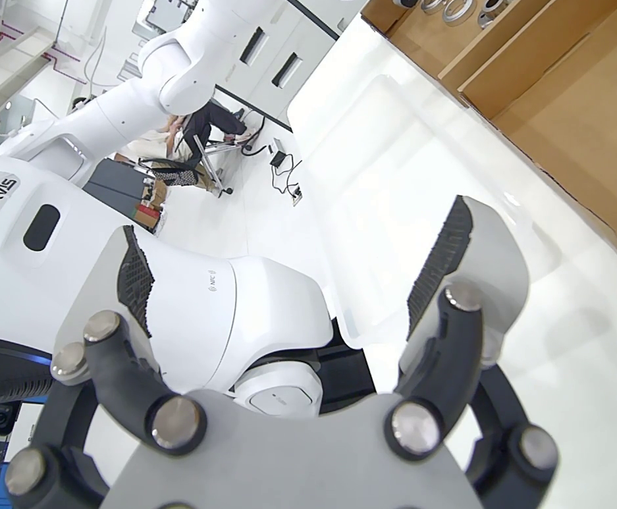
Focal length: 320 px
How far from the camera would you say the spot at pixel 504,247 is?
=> 0.081 metres
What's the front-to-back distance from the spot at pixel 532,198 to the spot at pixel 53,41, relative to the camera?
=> 5.025 metres
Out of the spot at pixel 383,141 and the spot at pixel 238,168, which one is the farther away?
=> The spot at pixel 238,168
